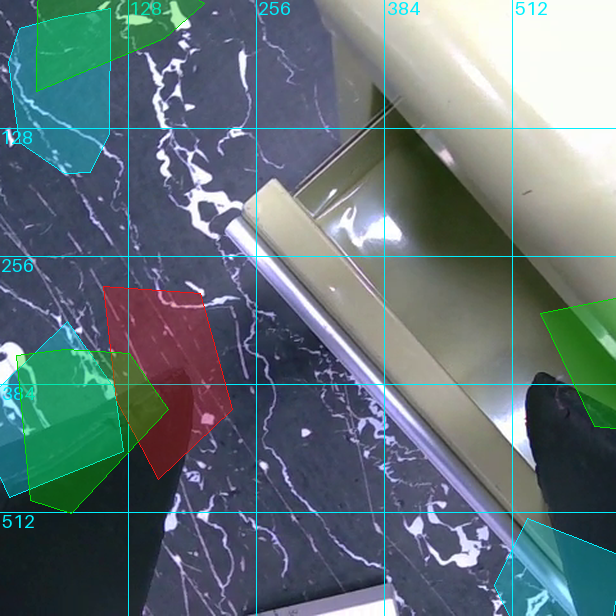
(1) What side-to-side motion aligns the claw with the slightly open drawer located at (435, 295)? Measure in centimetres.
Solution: right 3.0
